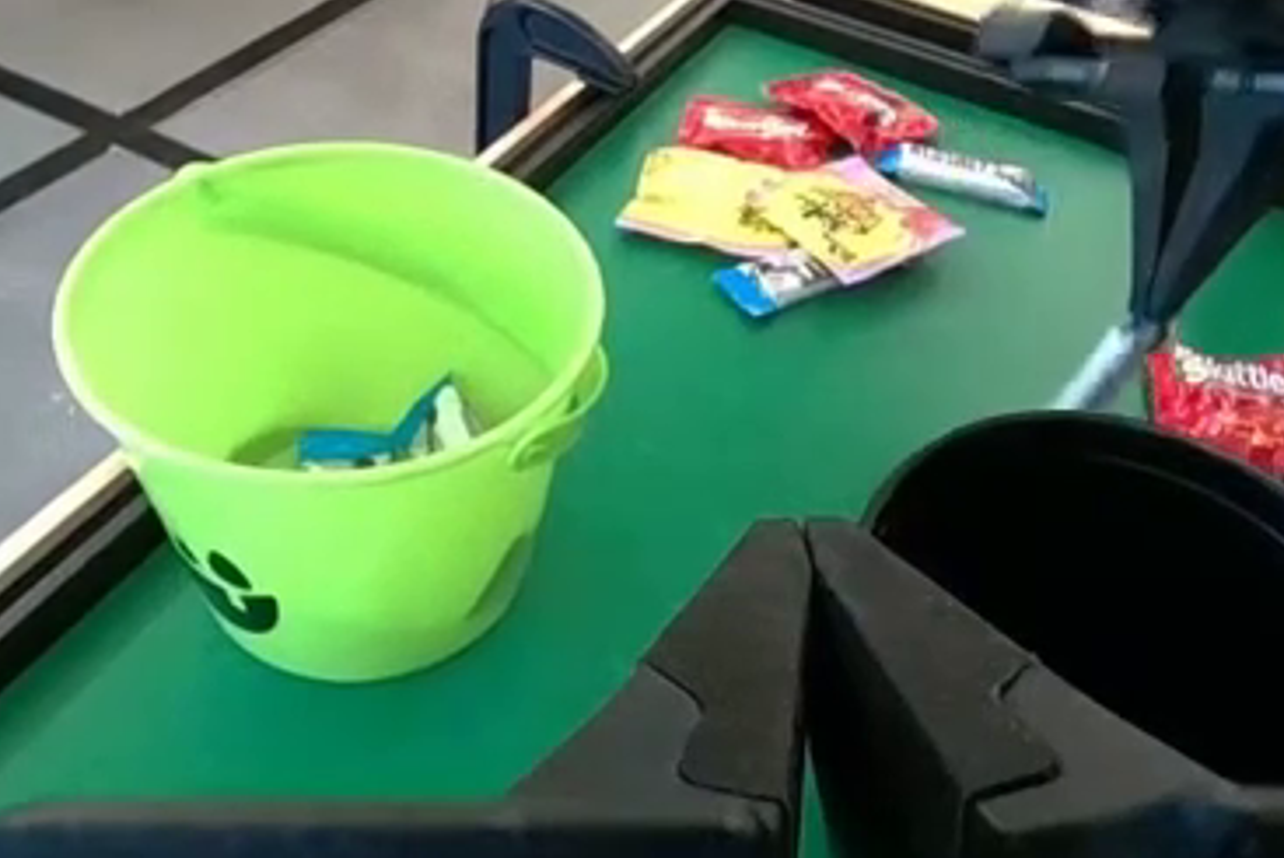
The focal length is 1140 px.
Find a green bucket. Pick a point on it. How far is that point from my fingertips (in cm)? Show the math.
Where the fingertips would meet: at (812, 575), depth ~ 11.0 cm
Green bucket: at (323, 274), depth ~ 38.7 cm
Ahead = object depth - fingertip depth = 38.7 - 11.0 = 27.7 cm
Right of the fingertips ~ -14.1 cm
Down from the fingertips ~ -5.4 cm
Distance = sqrt(ahead**2 + right**2 + down**2) = sqrt(27.7**2 + (-14.1)**2 + (-5.4)**2) = 31.5 cm
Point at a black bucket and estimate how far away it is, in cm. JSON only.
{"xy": [1163, 572], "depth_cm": 32.3}
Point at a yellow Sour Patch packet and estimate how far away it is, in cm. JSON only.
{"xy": [694, 197], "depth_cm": 55.2}
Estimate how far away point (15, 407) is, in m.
1.521
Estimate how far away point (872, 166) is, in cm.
60.5
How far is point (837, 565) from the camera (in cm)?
9.2
